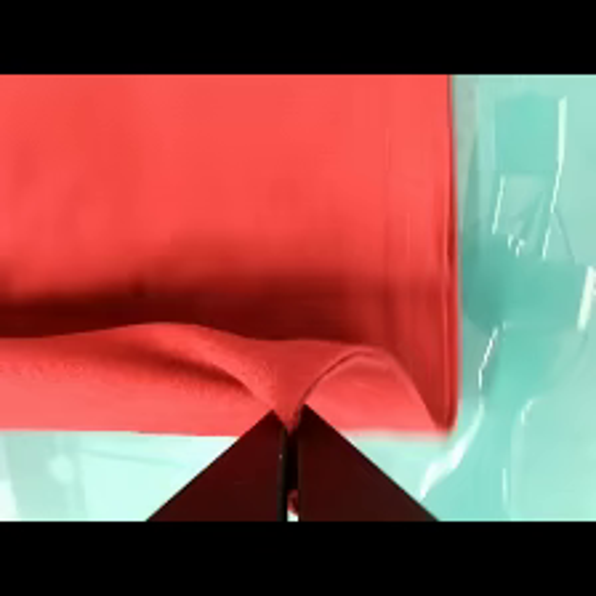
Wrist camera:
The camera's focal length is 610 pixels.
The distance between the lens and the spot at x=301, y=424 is 151 mm.
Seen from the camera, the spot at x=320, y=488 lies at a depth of 123 mm.
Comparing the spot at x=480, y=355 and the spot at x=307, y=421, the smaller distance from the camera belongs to the spot at x=307, y=421.
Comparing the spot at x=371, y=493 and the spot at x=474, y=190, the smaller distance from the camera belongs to the spot at x=371, y=493.
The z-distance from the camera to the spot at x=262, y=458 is 128 mm.
